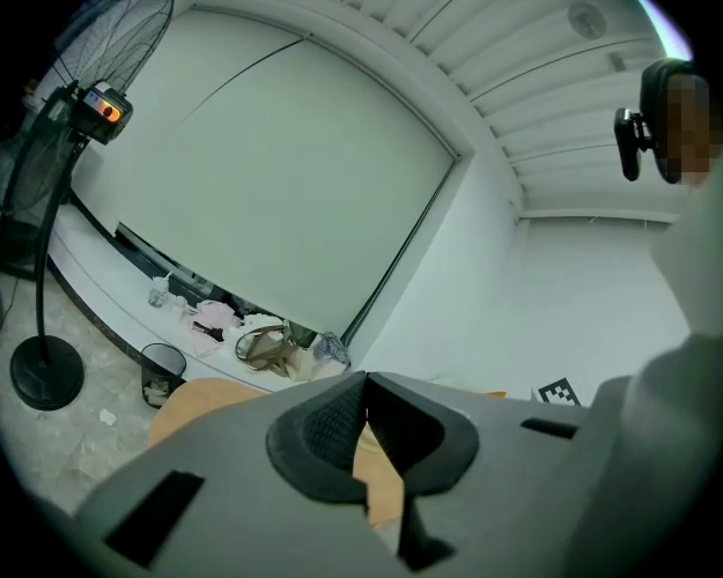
Q1. Need the closer of the surface at [259, 154] and the surface at [442, 303] to the camera.
A1. The surface at [259, 154].

Q2. How far off is the surface at [426, 167] from whoever took this picture?
A2. 119.5 cm.

Q3. Is the surface at [502, 160] less than 50 cm away from where the picture was taken?
A3. No.

Q4. Depth to the surface at [457, 224], please.
A4. 113.3 cm.

Q5. If I'm looking through this camera, how far away is the surface at [462, 177]?
A5. 111.9 cm.

Q6. Depth estimate for the surface at [428, 175], please.
A6. 121.8 cm.

Q7. Please estimate how far the surface at [426, 167] lies from the surface at [259, 154].
A7. 120.0 cm.

Q8. I need the actual distance from the surface at [442, 303] to the surface at [462, 177], not the on-screen one.
A8. 100.0 cm.

